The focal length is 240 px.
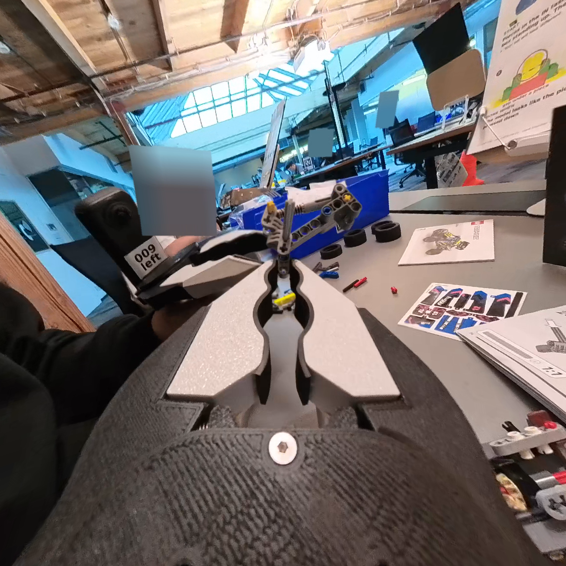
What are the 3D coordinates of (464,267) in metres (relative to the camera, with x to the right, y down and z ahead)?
(0.217, -0.019, 0.285)

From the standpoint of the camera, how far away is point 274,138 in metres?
1.293

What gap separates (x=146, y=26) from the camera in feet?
10.939

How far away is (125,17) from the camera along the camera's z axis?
121.44 inches

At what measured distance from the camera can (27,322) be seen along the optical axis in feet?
0.916

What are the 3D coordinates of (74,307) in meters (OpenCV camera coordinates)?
(-0.655, 0.076, 0.745)

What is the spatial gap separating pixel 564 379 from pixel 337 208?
159mm

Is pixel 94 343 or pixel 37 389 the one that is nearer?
pixel 37 389

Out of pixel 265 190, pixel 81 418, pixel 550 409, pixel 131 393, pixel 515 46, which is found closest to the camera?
pixel 131 393

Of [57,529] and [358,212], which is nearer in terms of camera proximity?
[57,529]

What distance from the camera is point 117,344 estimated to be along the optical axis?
25.5 cm

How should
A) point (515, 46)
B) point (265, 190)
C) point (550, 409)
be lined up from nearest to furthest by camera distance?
point (550, 409) → point (515, 46) → point (265, 190)

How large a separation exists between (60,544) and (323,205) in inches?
6.39

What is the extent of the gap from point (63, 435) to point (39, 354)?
10.4 centimetres

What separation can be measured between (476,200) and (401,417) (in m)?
0.574

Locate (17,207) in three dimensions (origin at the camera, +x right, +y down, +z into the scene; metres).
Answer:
(-3.807, -1.075, 3.402)

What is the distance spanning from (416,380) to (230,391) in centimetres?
5.2

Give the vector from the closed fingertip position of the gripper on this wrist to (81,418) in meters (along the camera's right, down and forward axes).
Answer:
(-0.217, 0.161, 0.103)

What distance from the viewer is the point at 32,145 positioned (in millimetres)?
3726

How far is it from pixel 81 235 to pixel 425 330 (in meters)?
5.751

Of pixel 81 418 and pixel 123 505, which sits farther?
pixel 81 418

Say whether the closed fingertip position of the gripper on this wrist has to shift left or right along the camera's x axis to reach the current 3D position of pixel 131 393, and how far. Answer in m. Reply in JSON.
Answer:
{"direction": "left", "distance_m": 0.041}

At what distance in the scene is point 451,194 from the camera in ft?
1.815

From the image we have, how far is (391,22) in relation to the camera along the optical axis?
4.896m

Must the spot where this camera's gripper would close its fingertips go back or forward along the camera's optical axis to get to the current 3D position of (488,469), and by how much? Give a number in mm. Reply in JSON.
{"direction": "back", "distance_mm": 102}

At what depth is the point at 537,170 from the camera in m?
2.376

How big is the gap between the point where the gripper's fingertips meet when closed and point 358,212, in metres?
0.056
